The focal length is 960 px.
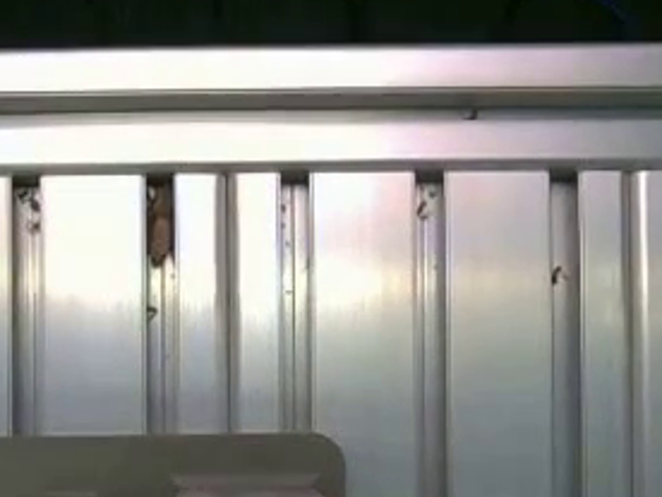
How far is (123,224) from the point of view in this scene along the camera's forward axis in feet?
0.923

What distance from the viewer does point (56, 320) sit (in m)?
0.275

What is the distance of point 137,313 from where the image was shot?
0.278 m

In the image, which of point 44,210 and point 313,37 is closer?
point 44,210

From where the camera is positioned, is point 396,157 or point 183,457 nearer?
point 183,457

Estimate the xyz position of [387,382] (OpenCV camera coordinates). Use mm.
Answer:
(16, 40, 283)

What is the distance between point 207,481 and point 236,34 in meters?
0.948

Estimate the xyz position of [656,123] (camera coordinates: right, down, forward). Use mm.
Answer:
(95, -36, 302)

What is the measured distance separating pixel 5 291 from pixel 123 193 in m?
0.045

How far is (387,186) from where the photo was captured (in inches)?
11.49

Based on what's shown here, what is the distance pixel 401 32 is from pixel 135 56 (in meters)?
0.913

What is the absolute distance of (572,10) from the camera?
1193 mm

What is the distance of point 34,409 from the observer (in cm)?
27.2

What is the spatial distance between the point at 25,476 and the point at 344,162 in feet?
0.429

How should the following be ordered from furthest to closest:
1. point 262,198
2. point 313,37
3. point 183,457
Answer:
1. point 313,37
2. point 262,198
3. point 183,457

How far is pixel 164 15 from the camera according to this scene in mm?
1145

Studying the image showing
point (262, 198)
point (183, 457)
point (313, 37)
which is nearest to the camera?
point (183, 457)

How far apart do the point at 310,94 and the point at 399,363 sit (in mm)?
84

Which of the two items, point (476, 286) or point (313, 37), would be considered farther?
point (313, 37)

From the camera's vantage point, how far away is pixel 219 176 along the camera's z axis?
287 mm

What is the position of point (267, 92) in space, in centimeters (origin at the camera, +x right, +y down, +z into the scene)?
(-2.0, -4.5, 29.0)

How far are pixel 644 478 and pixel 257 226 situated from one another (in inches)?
5.40

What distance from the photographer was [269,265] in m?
0.285
